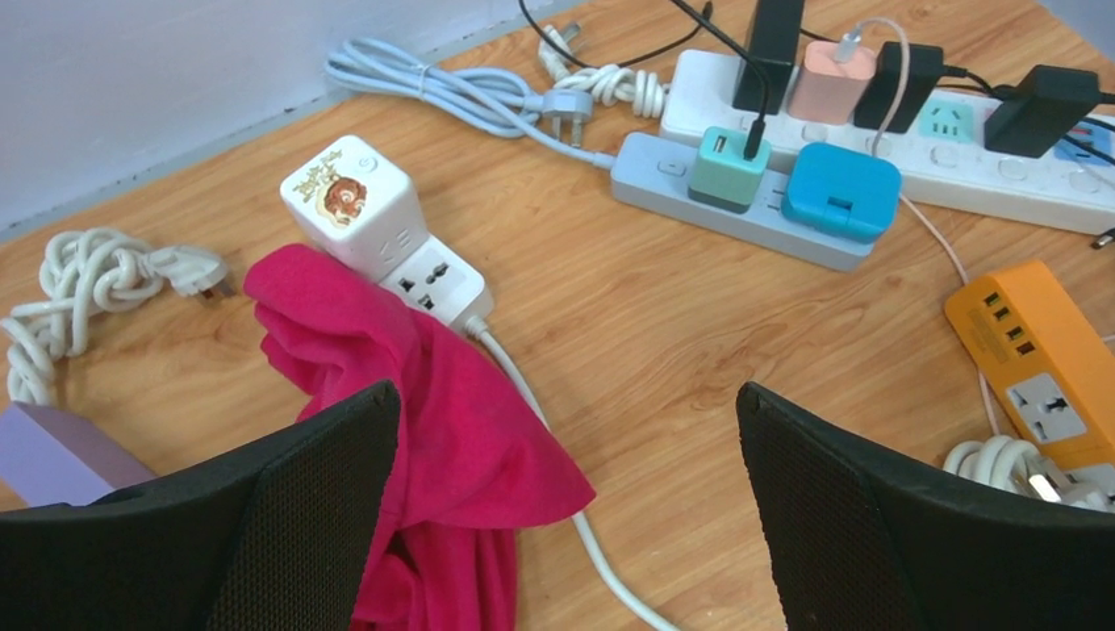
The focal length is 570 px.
Question: Which of the image's two halves, left or right, should you print if you want the orange power strip at pixel [1031, 341] out of the print?
Answer: Left.

Question: After a vertical flip (top swapped with bottom), which half of the image would the orange power strip at pixel [1031, 341] be in, right or left?
Answer: Right.

